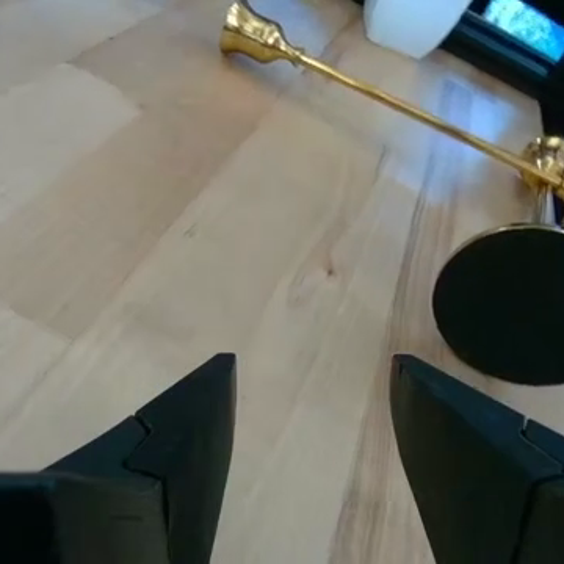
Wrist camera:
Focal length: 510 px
Question: Could you work out the full three-part move from my fingertips to the white pot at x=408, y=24, in cm? Round it.
Answer: 10 right, 11 up, 34 forward

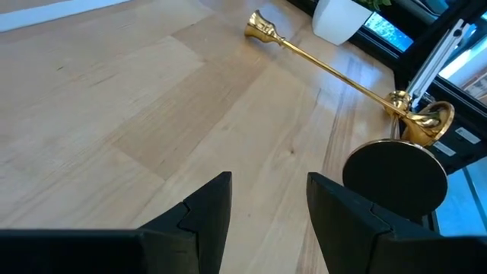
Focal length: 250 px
Question: Could you work out the full three-part move from my fingertips to the white pot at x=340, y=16, in cm? Round it.
Answer: 13 right, 11 up, 32 forward

